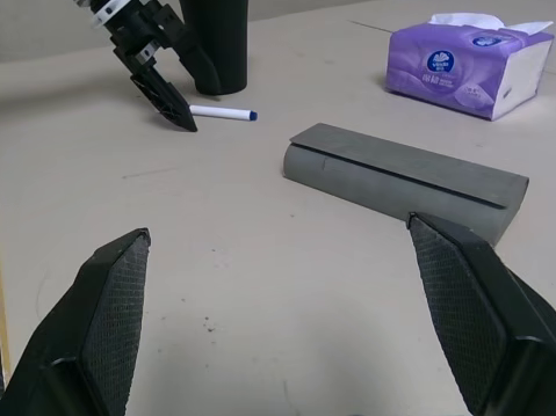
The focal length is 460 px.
**how much farther is the black cup at pixel (217, 46) compared to the surface at (102, 212)
[A] 110 mm
[B] 159 mm
[C] 76 mm
[D] 230 mm**
B

**how much farther is the case at pixel (401, 173) compared to the surface at (388, 321)
[A] 126 mm
[B] 66 mm
[C] 242 mm**
B

**how much farther is the surface at (110, 140) compared to the surface at (366, 219)
[A] 206 mm
[B] 112 mm**
B

